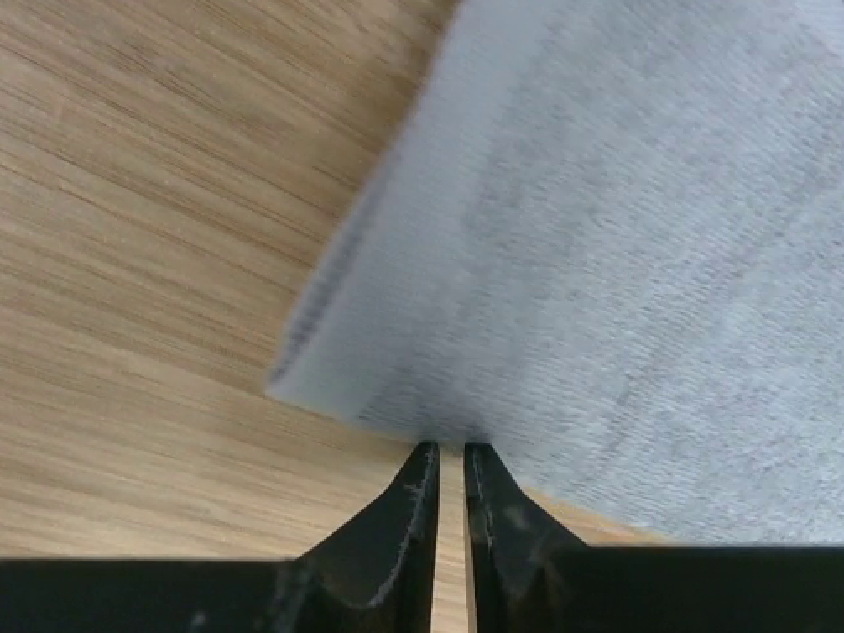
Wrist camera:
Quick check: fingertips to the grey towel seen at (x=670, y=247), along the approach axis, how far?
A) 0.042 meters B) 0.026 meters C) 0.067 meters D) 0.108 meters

B)

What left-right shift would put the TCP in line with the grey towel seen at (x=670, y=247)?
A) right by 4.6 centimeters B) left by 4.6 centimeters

A)

